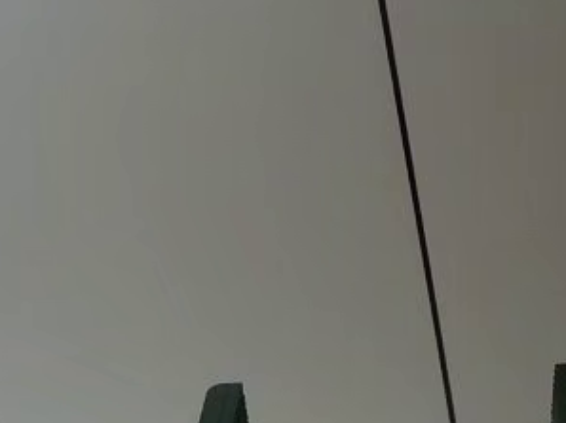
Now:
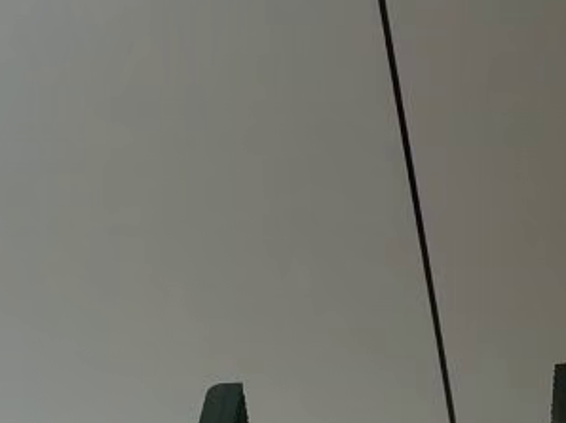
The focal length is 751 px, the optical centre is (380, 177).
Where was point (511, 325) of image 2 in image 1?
[511, 326]
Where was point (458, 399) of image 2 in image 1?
[458, 399]
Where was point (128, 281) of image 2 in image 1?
[128, 282]
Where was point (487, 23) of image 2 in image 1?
[487, 25]
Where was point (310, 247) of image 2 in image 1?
[310, 248]
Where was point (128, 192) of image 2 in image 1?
[128, 193]
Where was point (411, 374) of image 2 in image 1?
[411, 375]
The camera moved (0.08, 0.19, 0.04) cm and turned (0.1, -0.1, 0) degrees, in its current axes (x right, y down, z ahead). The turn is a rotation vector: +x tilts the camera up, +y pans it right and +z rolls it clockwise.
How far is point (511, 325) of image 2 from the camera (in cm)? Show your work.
Same point in image 1: (511, 326)
Lens distortion: small
Corrected for the turn = (511, 326) rotated by (-0.1, 0.1, 0) degrees = (512, 327)
Shift in y = 327 - 325 = 2 px, too small to triangulate
Depth by eye ≈ 52.6 cm
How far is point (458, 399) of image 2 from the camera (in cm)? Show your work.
Same point in image 1: (458, 399)
Lens distortion: small
Corrected for the turn = (458, 399) rotated by (-0.1, 0.1, 0) degrees = (459, 400)
Shift in x = 459 - 458 = 1 px, too small to triangulate
Depth by eye ≈ 54.8 cm
